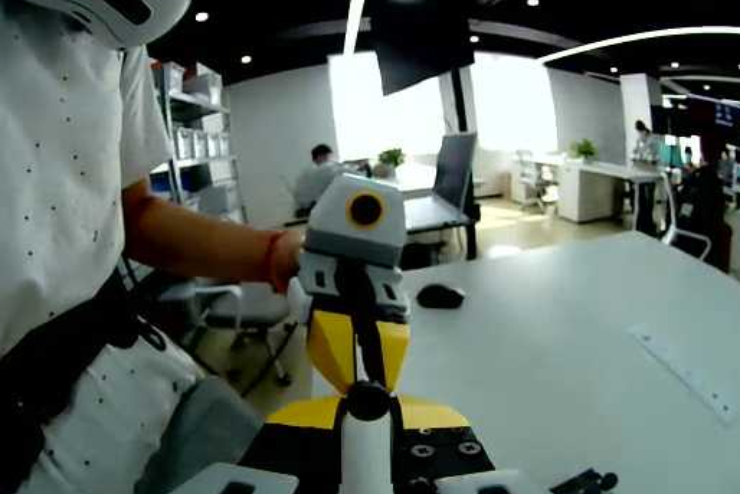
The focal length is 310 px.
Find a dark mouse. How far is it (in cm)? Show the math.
Pixel: (439, 295)
Edge pixels: (418, 294), (464, 298)
Apparent size = sqrt((464 - 418)^2 + (298 - 294)^2) = 46 px
Real size ≈ 9.7 cm
Distance = focal length * real size / apparent size = 310 * 9.7 / 46 = 65.4 cm
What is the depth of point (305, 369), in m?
1.586
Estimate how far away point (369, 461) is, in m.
0.304
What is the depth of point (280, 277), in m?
0.312
